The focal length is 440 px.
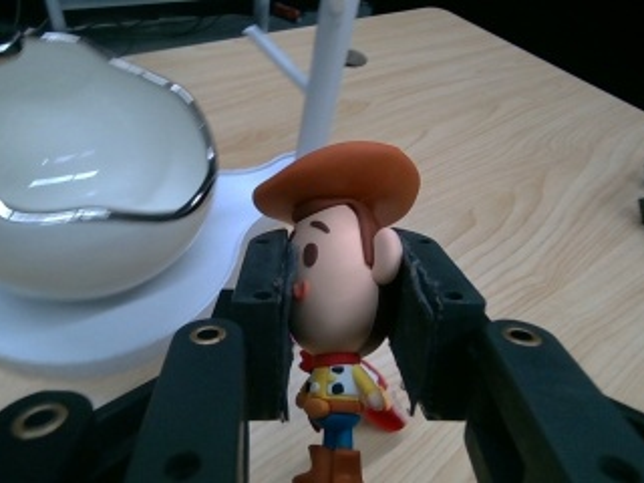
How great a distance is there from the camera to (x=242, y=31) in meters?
2.082

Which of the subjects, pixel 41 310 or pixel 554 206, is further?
pixel 554 206

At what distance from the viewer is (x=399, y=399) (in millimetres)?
231

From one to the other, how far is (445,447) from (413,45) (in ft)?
1.599

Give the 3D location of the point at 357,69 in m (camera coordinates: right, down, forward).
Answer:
(0.038, -0.190, 0.483)

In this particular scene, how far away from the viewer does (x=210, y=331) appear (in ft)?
0.236

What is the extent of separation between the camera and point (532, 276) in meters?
0.310

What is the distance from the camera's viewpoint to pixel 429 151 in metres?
0.394

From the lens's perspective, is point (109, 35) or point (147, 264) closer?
point (147, 264)

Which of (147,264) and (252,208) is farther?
(252,208)

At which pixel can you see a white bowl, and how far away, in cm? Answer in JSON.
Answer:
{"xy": [59, 168], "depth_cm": 23.9}

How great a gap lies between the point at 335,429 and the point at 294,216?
50mm

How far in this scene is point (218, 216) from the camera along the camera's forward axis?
28.2cm

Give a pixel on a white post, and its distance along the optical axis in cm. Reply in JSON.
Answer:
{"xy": [327, 69], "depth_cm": 23.9}

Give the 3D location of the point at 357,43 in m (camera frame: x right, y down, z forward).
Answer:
(0.042, -0.241, 0.534)

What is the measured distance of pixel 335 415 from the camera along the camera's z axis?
3.38 inches

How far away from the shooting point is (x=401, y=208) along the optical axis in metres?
0.109

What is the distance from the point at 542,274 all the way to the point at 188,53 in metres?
0.394

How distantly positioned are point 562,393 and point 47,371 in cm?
22.3
